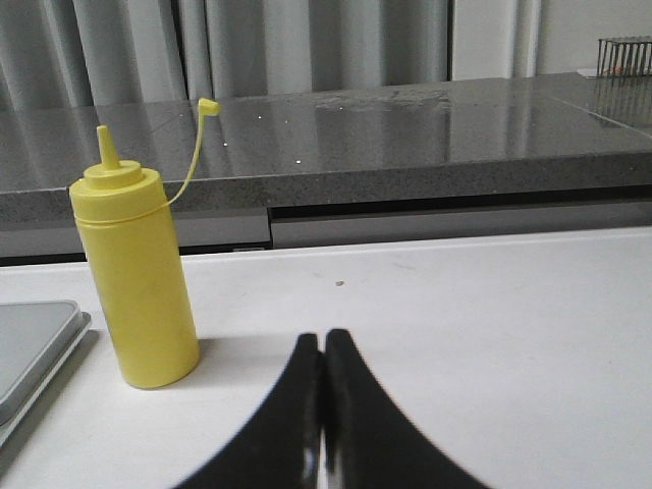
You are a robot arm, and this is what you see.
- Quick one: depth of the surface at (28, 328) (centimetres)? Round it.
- Somewhere near 42 cm.
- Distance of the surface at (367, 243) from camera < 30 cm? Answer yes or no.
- No.
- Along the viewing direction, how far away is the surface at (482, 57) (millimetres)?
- Estimated at 1104 mm.
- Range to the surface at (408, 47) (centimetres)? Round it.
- I'd say 113 cm.
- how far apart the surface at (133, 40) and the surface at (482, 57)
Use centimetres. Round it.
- Somewhere around 77 cm.
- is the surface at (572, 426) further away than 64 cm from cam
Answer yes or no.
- No.
